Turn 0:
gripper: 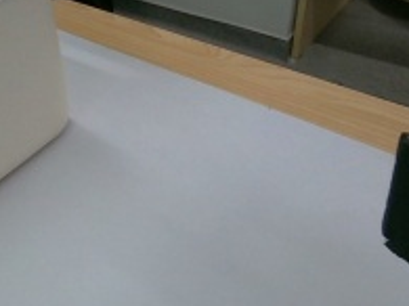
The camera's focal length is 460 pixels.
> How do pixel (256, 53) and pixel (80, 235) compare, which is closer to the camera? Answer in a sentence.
Between pixel (256, 53) and pixel (80, 235), the one closer to the camera is pixel (80, 235).
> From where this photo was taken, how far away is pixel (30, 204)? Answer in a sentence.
Along the camera's viewing axis, pixel (30, 204) is 338 mm out.
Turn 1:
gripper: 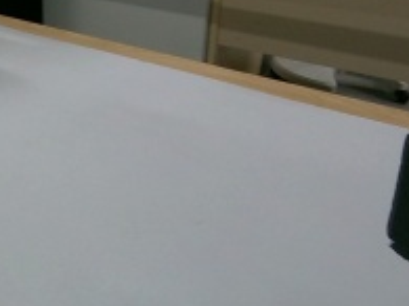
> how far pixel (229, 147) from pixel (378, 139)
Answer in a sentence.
The real-world distance between pixel (229, 147) and pixel (378, 139) is approximately 129 mm.
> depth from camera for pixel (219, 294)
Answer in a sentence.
Seen from the camera, pixel (219, 294) lies at a depth of 232 mm.
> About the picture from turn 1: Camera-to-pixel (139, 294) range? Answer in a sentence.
The depth of pixel (139, 294) is 225 mm.
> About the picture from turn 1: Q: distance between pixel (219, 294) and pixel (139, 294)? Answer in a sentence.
A straight line from pixel (219, 294) to pixel (139, 294) would be 39 mm long.
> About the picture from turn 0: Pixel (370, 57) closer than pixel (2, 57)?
no
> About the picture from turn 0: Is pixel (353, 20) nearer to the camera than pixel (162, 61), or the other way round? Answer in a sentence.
Looking at pixel (162, 61) and pixel (353, 20), the camera sits closer to pixel (162, 61).
